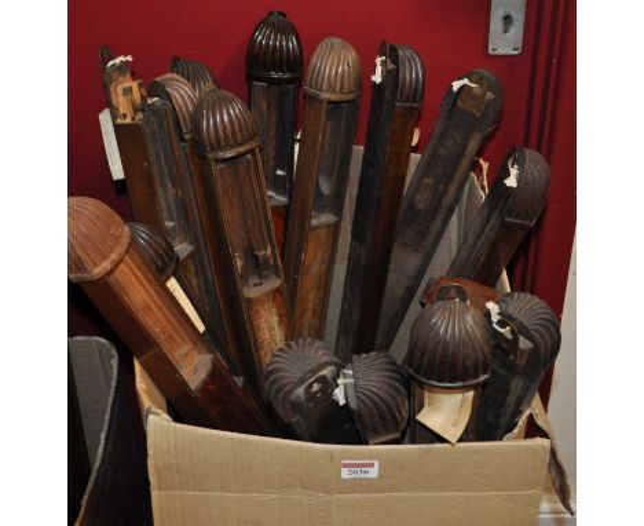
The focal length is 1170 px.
[request] Estimate the physical length of the white price tag at <110, 145> from the picture. [meters] Roughly is fine.
[reply] 0.1 m.
[request] Does the carved ribbed cap at <449, 346> measure less than 0.07 m from side to side? Return a boolean.
[reply] False
[request] Estimate the camera's range to the white price tag at <110, 145>. [meters] Roughly is fine.
[reply] 1.5 m.
[request] Based on this photo, what's the distance between the white price tag at <110, 145> and the carved ribbed cap at <449, 346> in meters? Roughly is fine.
[reply] 0.5 m.
[request] Would you say the wooden barometer case at <380, 194> is wider than 0.02 m? Return a boolean.
[reply] True
